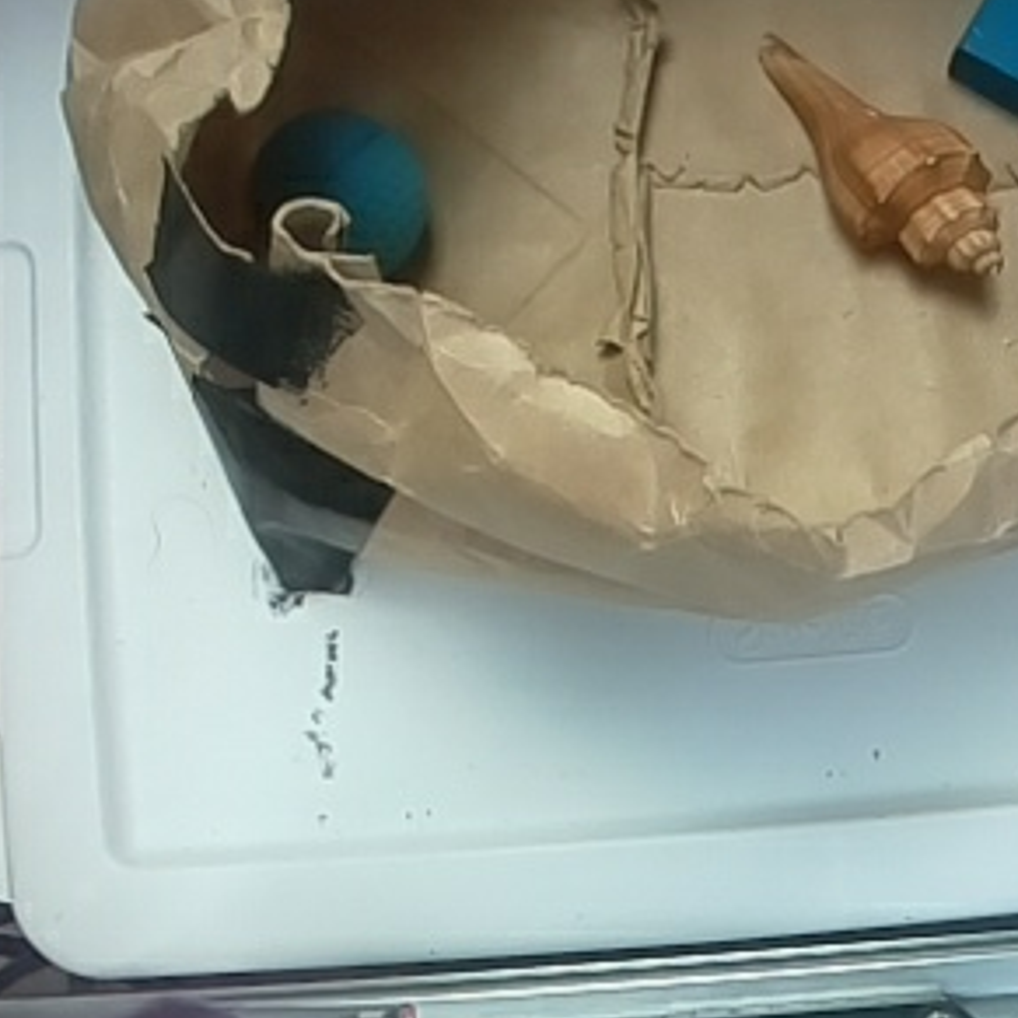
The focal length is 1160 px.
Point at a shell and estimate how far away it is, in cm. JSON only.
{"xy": [886, 162], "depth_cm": 26.8}
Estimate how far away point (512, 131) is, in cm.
29.2
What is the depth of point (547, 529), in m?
0.17
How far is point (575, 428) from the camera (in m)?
0.16
